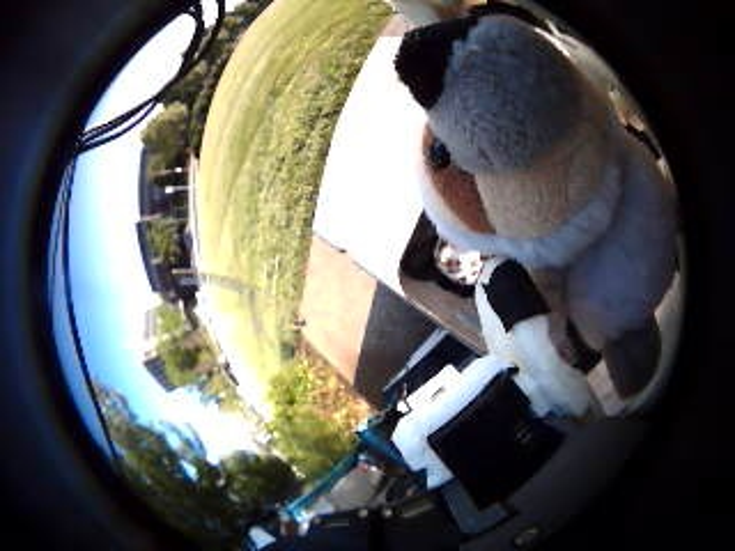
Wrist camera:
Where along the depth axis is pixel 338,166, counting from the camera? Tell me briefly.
The camera sees pixel 338,166 at a depth of 38 cm.
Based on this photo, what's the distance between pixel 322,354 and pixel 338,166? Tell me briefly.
Measured in 3D, the distance from pixel 322,354 to pixel 338,166 is 188 cm.
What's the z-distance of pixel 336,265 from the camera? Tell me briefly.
Pixel 336,265 appears at a camera distance of 126 cm.
